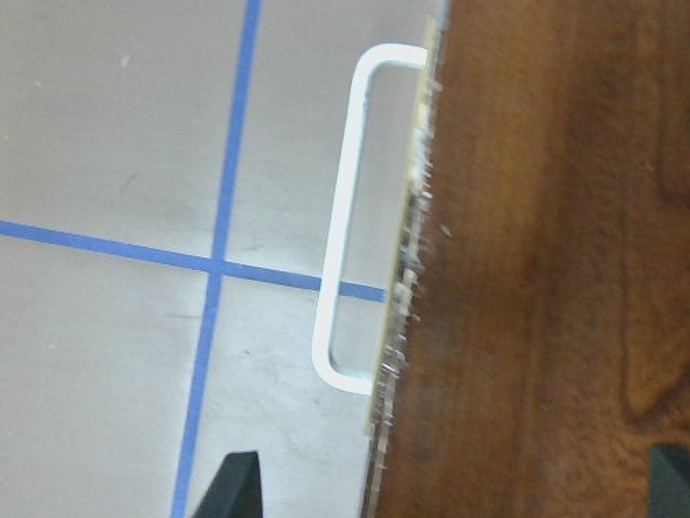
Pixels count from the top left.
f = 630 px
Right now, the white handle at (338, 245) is 0.310 metres from the gripper tips.
